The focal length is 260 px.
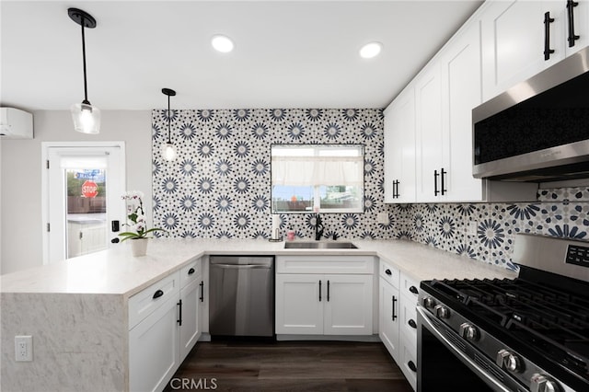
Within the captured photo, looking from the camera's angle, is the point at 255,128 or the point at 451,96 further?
the point at 255,128

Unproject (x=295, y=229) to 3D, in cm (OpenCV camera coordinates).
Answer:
(2, 40, 312)

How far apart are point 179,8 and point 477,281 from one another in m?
2.21

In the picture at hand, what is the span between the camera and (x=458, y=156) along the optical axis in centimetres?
158

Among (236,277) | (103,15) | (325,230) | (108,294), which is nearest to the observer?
(108,294)

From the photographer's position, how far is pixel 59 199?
124 inches

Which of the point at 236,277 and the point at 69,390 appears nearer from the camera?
the point at 69,390

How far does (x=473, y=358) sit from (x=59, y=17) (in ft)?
8.98

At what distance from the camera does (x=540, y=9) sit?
106cm

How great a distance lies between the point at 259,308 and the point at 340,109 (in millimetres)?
2348

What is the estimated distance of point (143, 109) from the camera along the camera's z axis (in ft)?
10.2

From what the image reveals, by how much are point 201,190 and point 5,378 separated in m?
2.13

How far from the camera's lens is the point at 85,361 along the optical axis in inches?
50.3

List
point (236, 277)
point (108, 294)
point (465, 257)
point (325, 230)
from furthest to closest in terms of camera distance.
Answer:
point (325, 230)
point (236, 277)
point (465, 257)
point (108, 294)

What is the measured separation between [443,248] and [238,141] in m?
2.44

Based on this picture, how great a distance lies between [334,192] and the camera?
318 centimetres

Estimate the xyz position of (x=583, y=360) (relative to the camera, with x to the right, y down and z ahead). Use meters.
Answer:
(0.71, 0.40, 0.64)

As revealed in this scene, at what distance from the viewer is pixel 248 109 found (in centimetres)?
312

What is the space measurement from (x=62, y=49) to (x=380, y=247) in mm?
3017

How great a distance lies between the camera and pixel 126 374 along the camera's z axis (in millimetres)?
1302

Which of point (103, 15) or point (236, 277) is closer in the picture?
point (103, 15)

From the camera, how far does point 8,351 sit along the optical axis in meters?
1.26

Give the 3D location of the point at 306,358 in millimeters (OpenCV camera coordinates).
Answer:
(97, 1368, 2197)
